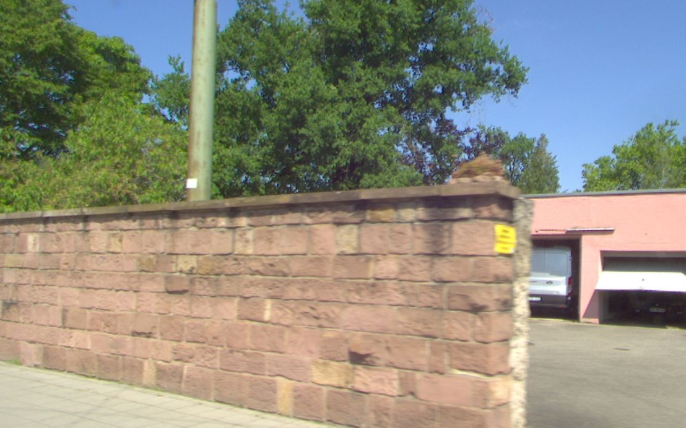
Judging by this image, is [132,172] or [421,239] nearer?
[421,239]

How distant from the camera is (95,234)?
25.1 feet

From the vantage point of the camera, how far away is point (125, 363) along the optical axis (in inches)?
279

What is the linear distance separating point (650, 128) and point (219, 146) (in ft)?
211

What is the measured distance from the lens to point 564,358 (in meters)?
10.5

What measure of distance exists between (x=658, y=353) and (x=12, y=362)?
37.5 feet

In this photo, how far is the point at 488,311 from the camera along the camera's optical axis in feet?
16.5

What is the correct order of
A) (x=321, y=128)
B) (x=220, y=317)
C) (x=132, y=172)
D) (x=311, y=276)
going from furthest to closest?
(x=321, y=128), (x=132, y=172), (x=220, y=317), (x=311, y=276)

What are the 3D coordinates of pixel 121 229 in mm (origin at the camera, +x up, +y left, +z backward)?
(-191, 2512, -7371)

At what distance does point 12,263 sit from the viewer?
886 centimetres

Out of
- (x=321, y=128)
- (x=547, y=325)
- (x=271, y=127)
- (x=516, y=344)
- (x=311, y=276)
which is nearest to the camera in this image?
(x=311, y=276)

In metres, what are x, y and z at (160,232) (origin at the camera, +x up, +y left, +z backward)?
(-0.21, 1.95, -6.87)

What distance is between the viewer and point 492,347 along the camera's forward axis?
5123 millimetres

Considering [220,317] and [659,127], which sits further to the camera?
[659,127]

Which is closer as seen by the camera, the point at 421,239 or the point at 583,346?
the point at 421,239

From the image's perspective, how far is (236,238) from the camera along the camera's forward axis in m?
6.07

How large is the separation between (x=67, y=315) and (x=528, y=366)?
6.52 m

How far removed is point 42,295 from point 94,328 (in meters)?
1.28

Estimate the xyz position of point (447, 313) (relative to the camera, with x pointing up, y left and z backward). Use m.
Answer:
(-0.74, -0.80, -4.59)

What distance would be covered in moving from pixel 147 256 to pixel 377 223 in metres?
3.12

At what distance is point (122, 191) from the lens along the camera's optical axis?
1041 centimetres

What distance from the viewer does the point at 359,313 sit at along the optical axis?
511 centimetres

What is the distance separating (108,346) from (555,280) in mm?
16266
